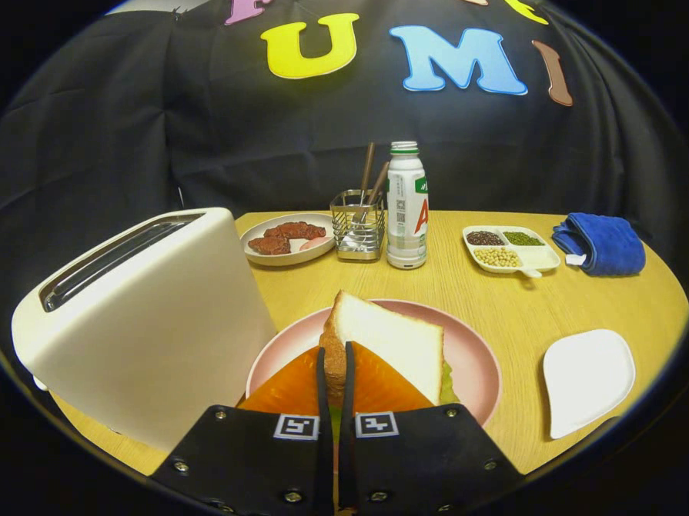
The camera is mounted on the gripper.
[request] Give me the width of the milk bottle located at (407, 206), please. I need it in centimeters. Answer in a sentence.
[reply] That'd be about 5.8 cm.
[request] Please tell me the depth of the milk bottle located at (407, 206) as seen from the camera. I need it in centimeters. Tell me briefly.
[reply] Looks like 33.3 cm.
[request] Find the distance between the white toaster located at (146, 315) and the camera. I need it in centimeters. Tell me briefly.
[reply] About 11.3 cm.
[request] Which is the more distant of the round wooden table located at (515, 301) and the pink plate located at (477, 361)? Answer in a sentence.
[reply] The round wooden table is more distant.
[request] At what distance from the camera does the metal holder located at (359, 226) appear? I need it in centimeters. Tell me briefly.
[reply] 41.1 cm, roughly.
